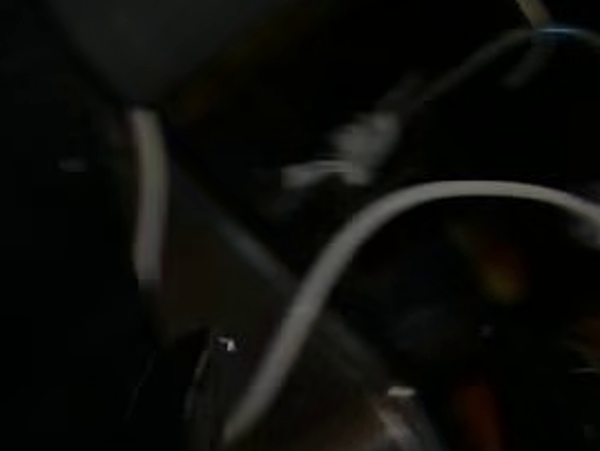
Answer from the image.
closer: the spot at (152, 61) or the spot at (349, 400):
The spot at (152, 61).
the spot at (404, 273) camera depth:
85.4 centimetres.
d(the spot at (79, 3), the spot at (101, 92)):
6.5 centimetres.
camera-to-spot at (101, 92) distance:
53.9 centimetres.
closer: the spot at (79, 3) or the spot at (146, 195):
The spot at (79, 3).
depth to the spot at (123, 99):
53.9 centimetres.
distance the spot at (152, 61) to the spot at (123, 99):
3.7 centimetres.
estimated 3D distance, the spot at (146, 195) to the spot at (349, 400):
30.9 centimetres.
